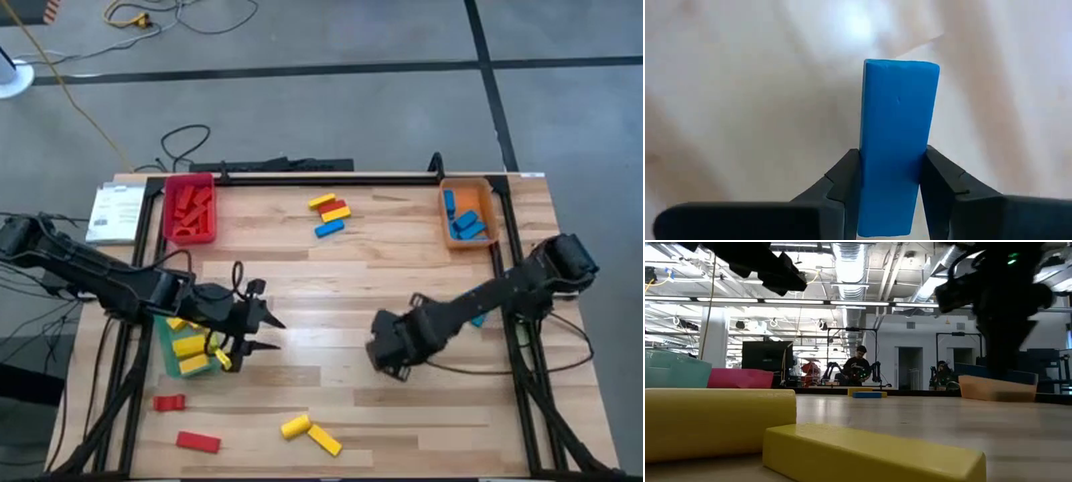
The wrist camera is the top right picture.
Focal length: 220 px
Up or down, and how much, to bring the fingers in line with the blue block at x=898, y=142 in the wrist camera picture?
Up 1.6cm
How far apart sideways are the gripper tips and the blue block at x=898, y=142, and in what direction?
Right 0.5cm
